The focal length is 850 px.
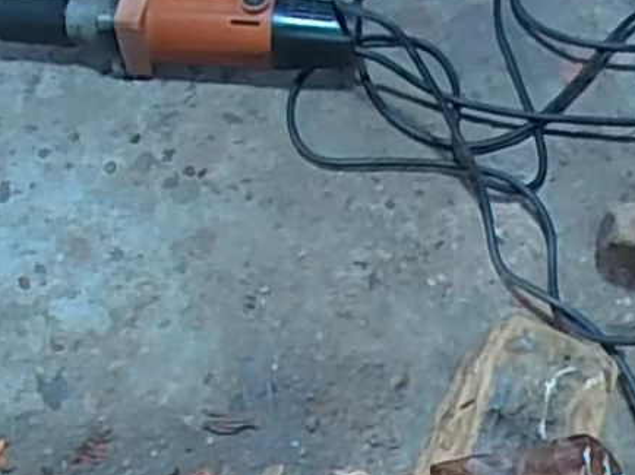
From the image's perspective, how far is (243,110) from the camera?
0.718 m

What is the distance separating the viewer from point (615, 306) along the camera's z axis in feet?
2.060

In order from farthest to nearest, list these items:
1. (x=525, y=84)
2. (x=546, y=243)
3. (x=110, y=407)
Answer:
1. (x=525, y=84)
2. (x=546, y=243)
3. (x=110, y=407)

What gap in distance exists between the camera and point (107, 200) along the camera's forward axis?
0.678 m

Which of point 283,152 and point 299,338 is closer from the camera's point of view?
point 299,338

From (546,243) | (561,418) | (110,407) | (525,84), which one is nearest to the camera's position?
(561,418)

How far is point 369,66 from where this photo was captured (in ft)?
2.371

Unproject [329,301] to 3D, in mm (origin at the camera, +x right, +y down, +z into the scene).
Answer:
(9, 47, 626)

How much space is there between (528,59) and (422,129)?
13.2cm

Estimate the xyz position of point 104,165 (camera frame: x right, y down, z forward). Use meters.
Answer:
(-0.175, -0.059, 0.695)

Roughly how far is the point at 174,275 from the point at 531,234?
0.273 metres

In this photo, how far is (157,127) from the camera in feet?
2.349

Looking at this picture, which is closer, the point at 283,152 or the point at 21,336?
the point at 21,336

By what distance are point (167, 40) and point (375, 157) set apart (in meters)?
0.196

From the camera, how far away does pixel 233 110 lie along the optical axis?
71.8 centimetres

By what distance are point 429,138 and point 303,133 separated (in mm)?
102

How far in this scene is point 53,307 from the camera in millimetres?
630

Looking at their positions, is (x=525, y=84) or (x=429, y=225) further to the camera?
(x=525, y=84)

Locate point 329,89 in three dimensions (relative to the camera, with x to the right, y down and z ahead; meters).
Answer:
(0.010, -0.124, 0.722)

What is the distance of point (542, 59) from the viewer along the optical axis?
2.471 ft

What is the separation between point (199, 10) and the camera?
69.1 centimetres

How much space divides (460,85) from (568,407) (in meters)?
0.338

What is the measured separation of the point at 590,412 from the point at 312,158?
309 millimetres
